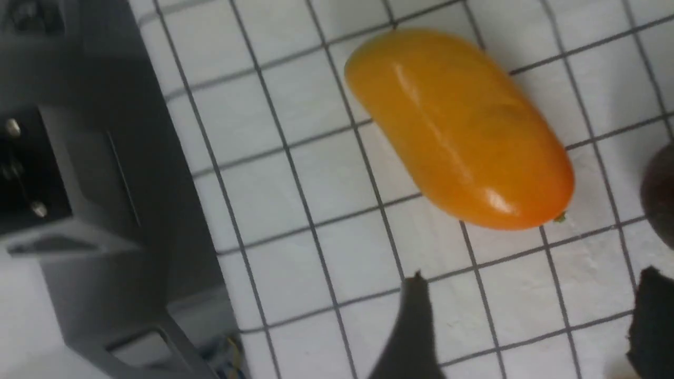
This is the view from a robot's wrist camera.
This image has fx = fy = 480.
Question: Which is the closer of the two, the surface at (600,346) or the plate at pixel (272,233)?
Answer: The camera can't see the plate from here.

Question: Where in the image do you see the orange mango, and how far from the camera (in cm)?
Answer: (458,129), 22.2 centimeters

